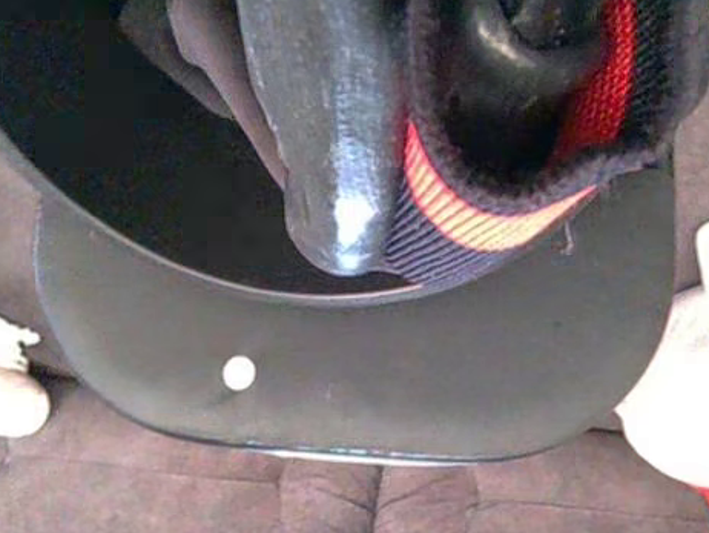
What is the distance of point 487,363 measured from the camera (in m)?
0.358

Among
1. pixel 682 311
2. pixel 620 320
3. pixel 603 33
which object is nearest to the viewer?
pixel 603 33

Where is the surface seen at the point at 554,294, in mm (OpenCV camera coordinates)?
(117, 16, 357)

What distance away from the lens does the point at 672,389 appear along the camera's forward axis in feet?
1.857

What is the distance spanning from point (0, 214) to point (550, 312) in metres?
0.576

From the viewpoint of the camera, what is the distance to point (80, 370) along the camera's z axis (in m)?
0.396

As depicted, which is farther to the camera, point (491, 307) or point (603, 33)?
point (491, 307)

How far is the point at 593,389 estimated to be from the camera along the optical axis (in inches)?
13.73

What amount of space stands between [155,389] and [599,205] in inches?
11.56

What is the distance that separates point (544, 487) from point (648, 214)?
0.576 meters

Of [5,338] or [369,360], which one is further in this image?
[5,338]

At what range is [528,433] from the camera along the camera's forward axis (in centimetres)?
35.0

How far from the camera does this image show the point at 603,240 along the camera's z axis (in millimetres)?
358

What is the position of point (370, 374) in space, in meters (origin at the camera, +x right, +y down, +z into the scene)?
(0.009, 0.065, 0.366)

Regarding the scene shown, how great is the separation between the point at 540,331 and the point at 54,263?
310 millimetres

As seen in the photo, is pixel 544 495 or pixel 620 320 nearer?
pixel 620 320

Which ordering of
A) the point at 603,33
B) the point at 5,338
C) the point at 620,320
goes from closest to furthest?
the point at 603,33
the point at 620,320
the point at 5,338

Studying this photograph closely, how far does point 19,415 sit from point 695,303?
85.4 centimetres

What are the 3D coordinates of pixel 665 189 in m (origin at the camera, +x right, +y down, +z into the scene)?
(0.185, -0.046, 0.362)

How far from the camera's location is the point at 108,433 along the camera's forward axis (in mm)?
867

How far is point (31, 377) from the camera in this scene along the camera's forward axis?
0.886 metres

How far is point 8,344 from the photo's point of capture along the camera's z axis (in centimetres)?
79.8

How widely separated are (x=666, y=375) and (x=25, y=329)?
75.6 cm
